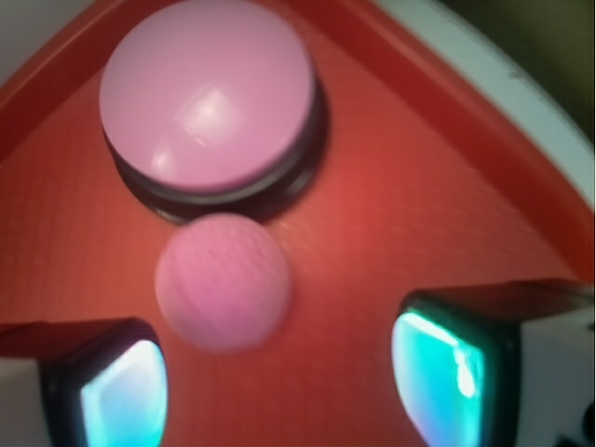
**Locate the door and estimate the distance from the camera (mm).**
There isn't a door in this view.

**What's the camera depth reading for point column 583, row 138? Answer in a sentence.**
The camera sees point column 583, row 138 at a depth of 134 mm.

**Find a ball and give the pixel.**
column 222, row 294

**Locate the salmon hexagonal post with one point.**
I can't tell, because I don't see any salmon hexagonal post.

